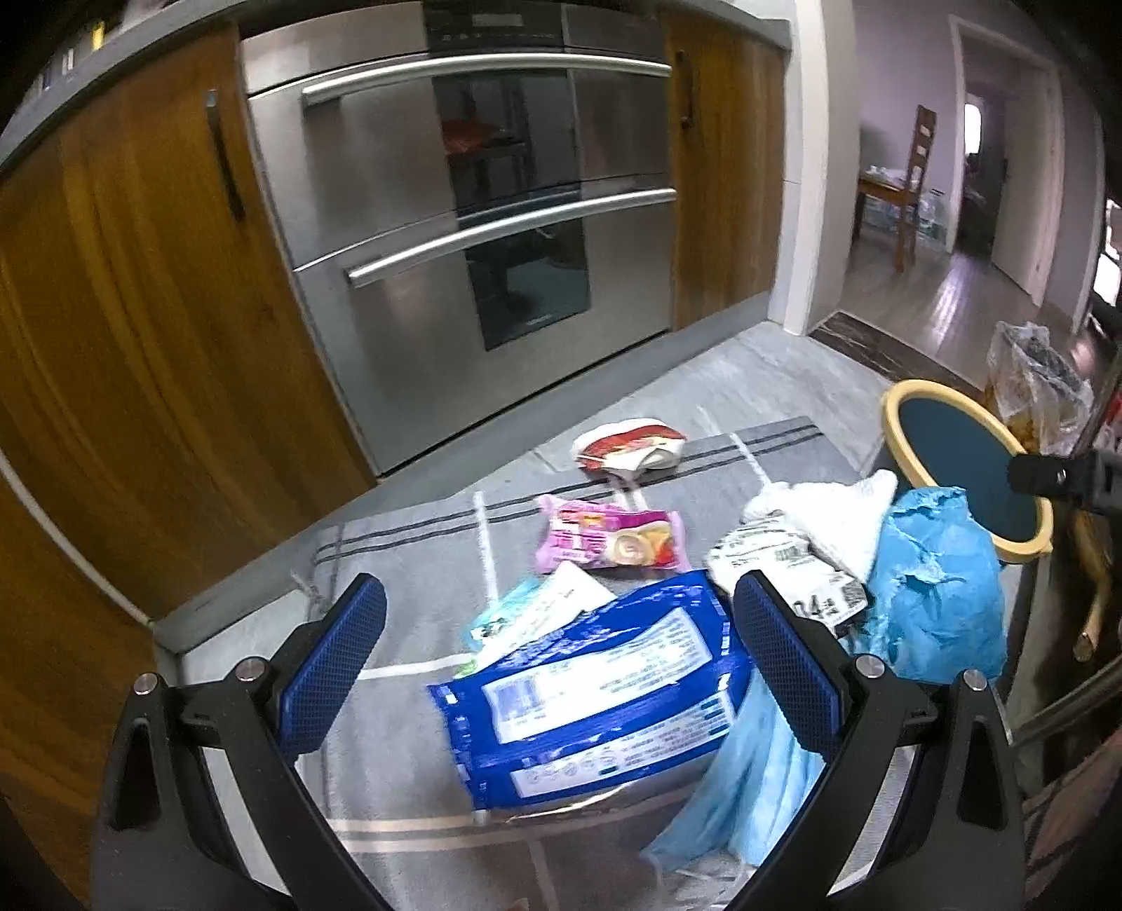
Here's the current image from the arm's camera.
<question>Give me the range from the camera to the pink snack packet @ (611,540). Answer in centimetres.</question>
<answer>28.9 centimetres</answer>
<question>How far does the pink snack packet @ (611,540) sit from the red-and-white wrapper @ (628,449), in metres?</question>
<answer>0.098 metres</answer>
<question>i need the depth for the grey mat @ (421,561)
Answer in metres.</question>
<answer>0.331 metres</answer>
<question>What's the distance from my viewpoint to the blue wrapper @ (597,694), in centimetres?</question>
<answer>19.2 centimetres</answer>
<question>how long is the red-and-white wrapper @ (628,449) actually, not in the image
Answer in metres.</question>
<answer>0.096 metres</answer>
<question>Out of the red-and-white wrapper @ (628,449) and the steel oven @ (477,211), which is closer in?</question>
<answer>the red-and-white wrapper</answer>
